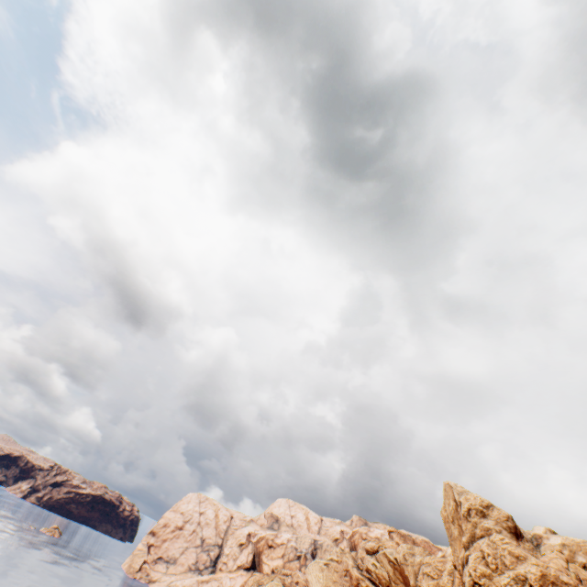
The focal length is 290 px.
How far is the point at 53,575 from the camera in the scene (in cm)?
6656

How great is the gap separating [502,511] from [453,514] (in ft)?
31.4

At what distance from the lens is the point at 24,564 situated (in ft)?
213

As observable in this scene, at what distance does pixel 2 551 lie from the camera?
66.1m

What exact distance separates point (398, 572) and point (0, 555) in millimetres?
90416

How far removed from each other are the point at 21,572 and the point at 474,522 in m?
91.1

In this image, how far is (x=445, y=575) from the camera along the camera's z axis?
61.7 metres

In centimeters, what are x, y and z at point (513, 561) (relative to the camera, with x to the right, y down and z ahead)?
(3429, 4188, 4581)

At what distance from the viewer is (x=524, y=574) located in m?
44.1

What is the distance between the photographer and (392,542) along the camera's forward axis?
79.1 metres

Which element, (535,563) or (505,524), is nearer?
(535,563)

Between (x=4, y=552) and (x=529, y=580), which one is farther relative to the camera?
(x=4, y=552)

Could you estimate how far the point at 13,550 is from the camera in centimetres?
6931

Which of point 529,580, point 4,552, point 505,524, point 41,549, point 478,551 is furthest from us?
point 41,549

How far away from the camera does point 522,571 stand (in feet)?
146

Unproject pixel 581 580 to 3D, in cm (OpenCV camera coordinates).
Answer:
(4527, 4498, 4606)

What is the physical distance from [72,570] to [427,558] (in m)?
88.2

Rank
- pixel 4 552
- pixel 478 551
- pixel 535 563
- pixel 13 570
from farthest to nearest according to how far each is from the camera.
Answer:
pixel 4 552, pixel 13 570, pixel 478 551, pixel 535 563

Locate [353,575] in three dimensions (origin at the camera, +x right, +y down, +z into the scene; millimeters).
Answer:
(16247, 76274, 79375)

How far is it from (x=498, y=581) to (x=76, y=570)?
319 feet

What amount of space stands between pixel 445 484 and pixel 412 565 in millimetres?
22079

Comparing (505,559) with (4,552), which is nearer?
(505,559)

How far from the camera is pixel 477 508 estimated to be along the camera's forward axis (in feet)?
183
